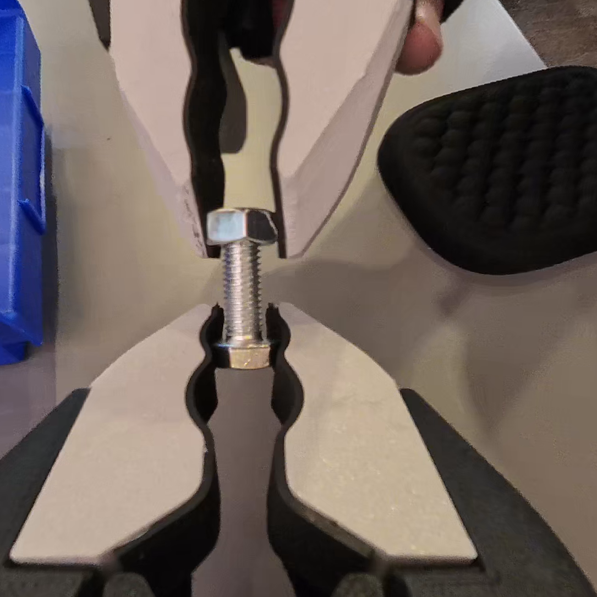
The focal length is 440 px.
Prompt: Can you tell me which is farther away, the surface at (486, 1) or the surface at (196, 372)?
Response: surface at (486, 1)

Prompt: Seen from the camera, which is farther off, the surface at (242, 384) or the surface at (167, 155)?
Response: surface at (242, 384)

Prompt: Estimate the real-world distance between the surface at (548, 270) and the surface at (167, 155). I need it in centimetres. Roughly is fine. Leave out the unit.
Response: 23

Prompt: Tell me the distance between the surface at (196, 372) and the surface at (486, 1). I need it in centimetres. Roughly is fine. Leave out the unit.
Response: 43

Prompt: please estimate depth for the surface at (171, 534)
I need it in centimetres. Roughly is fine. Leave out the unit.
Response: 6

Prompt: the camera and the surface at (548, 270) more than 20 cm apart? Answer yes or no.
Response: Yes

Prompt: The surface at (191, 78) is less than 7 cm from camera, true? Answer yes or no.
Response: No

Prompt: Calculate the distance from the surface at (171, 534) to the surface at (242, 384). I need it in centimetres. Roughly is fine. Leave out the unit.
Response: 15

